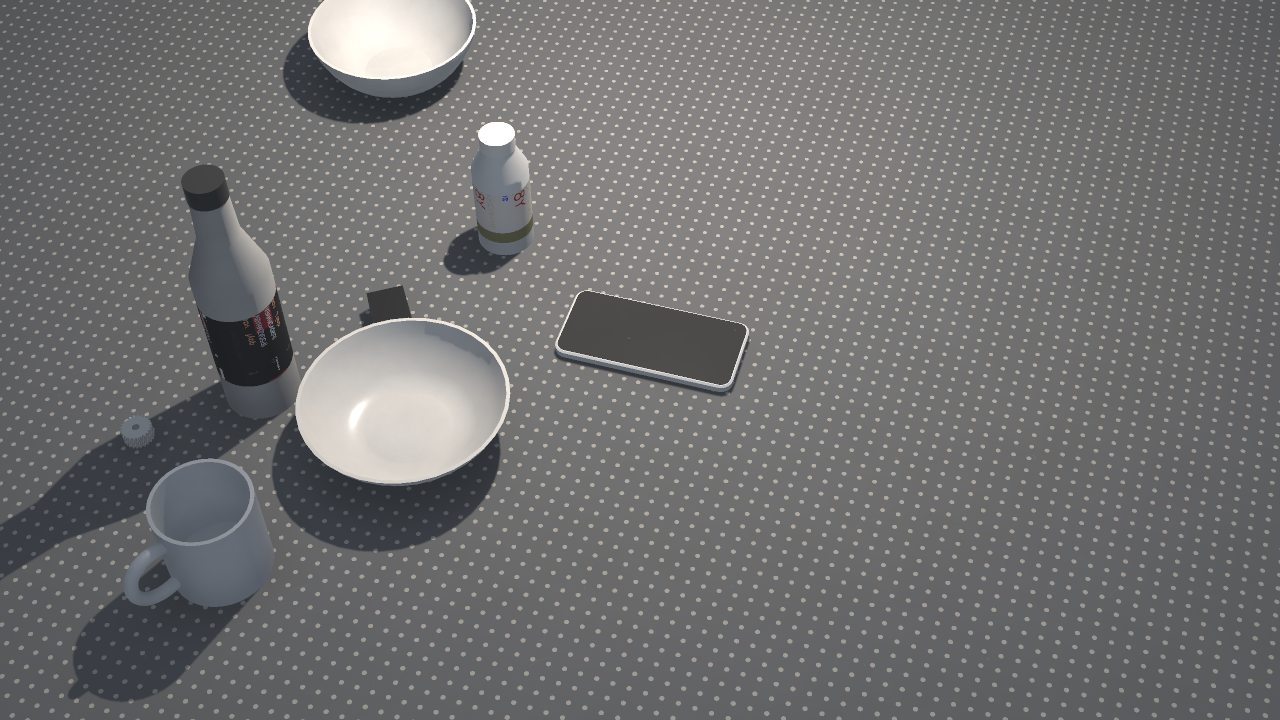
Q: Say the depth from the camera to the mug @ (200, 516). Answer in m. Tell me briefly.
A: It's about 1.20 metres away.
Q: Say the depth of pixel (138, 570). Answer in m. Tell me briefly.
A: It's about 1.11 metres away.
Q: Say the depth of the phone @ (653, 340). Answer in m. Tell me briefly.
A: It's about 1.32 metres away.
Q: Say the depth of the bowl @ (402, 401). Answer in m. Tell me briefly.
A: It's about 1.29 metres away.
